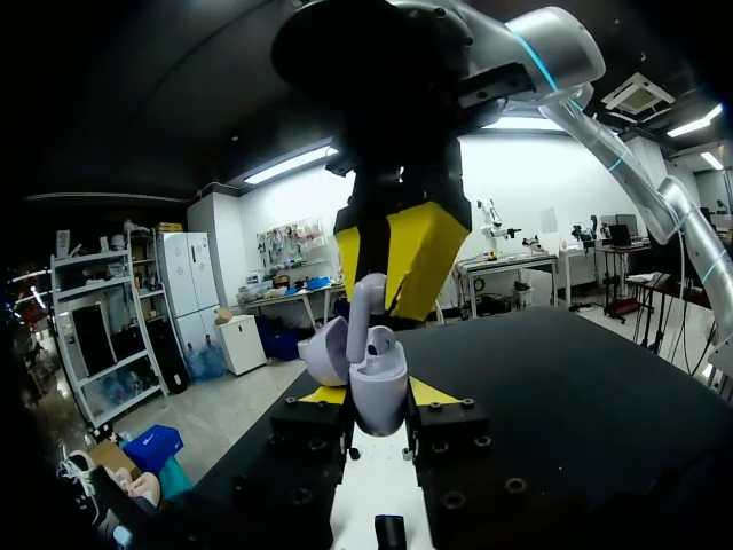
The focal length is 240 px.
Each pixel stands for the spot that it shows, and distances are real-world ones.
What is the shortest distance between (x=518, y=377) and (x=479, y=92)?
1.257 feet

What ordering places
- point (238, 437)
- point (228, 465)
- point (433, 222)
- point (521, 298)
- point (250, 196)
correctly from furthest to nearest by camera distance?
point (250, 196) > point (521, 298) > point (238, 437) > point (228, 465) > point (433, 222)

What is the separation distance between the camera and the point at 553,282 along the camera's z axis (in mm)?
2030

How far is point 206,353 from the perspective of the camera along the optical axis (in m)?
2.18

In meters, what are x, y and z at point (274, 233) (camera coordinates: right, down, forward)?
(-1.638, -0.832, 3.310)

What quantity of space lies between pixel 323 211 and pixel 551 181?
3.26 metres

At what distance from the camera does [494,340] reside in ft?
1.59

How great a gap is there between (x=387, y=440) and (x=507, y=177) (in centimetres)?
334.2

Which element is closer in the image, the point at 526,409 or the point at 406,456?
the point at 406,456

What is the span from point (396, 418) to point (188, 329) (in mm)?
3290

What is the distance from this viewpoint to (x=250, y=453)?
0.24 m

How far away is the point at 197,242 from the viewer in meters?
2.61

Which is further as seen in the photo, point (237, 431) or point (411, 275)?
point (237, 431)

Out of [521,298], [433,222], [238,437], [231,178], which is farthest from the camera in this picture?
[231,178]

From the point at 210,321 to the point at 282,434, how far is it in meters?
3.49

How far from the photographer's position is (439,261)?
0.08 m

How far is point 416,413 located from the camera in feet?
0.25

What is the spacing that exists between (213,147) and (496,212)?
4125mm

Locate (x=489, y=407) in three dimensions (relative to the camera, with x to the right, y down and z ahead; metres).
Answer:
(0.144, 0.162, 0.278)

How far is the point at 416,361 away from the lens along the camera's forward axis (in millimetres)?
475

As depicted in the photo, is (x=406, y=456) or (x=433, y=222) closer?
(x=433, y=222)

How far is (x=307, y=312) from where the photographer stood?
2864mm

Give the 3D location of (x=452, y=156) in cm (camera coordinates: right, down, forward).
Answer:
(2.9, -5.6, 8.8)
